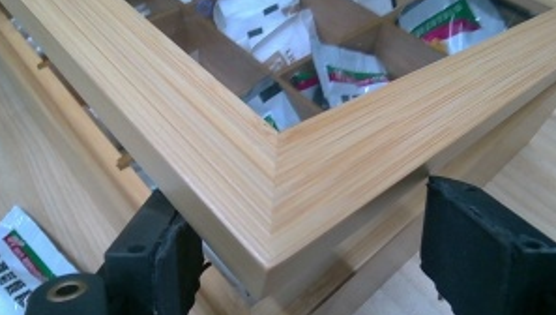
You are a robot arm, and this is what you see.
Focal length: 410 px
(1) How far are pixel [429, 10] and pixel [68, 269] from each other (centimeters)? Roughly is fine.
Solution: In the real scene, pixel [429, 10] and pixel [68, 269] are separated by 22 centimeters, point to point.
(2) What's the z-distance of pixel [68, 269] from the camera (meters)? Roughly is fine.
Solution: The z-distance from the camera to pixel [68, 269] is 0.18 meters.
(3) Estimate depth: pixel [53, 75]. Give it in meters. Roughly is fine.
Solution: From where the picture was taken, pixel [53, 75] is about 0.17 meters away.
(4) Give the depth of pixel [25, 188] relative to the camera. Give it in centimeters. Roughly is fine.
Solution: Seen from the camera, pixel [25, 188] lies at a depth of 22 centimeters.
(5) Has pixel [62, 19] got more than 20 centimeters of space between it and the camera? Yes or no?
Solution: no
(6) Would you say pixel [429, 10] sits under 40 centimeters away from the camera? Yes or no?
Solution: yes
